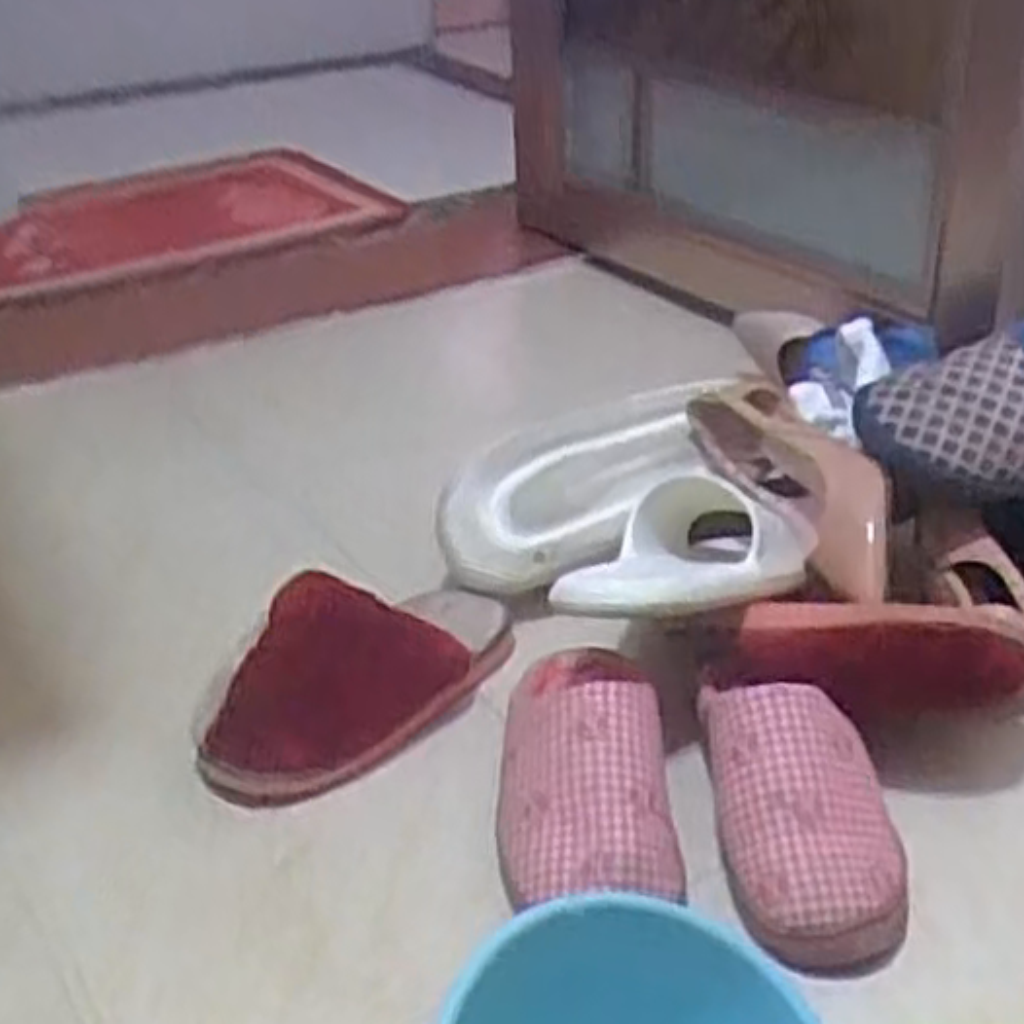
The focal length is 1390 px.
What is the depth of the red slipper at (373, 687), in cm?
92.4
